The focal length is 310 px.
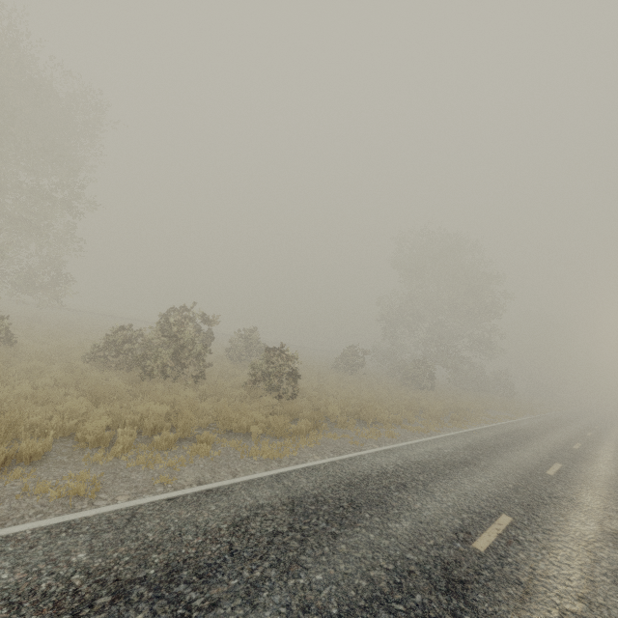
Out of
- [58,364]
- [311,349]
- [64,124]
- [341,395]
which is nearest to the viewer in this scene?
[58,364]

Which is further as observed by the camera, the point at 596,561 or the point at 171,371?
the point at 171,371

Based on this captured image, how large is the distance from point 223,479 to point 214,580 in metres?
2.81

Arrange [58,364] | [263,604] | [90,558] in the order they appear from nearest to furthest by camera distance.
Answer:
[263,604] → [90,558] → [58,364]

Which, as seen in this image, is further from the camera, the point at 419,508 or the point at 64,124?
the point at 64,124

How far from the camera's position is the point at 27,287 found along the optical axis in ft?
70.9

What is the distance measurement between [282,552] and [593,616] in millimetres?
4242

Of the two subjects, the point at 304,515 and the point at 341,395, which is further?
the point at 341,395

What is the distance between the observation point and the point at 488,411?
2420 cm

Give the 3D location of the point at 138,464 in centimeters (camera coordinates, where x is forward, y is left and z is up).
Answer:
(620, 342, -313)

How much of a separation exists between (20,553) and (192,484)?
2649mm

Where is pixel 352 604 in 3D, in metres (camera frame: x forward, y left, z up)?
(3.55, -0.50, -3.40)

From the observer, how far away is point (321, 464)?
754 centimetres

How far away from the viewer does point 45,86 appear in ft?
66.4

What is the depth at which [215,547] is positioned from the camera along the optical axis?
4.08 metres

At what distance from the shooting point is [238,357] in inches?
856

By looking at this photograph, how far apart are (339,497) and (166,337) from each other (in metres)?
10.1

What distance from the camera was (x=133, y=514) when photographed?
4492 mm

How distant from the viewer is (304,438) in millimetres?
9172

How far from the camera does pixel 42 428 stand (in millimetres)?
6621
